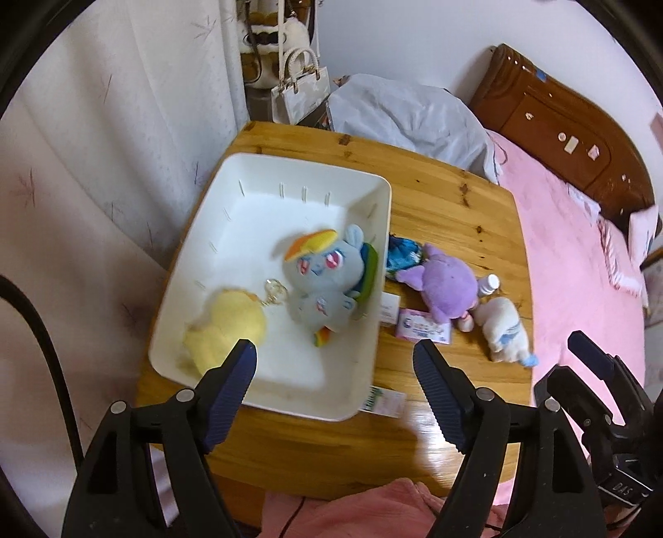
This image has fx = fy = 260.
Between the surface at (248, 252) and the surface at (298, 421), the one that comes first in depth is the surface at (298, 421).
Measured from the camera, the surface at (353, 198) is 35.1 cm away.
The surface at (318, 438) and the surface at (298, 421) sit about 3.7 cm from each other.
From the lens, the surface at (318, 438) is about 26.9 cm away.
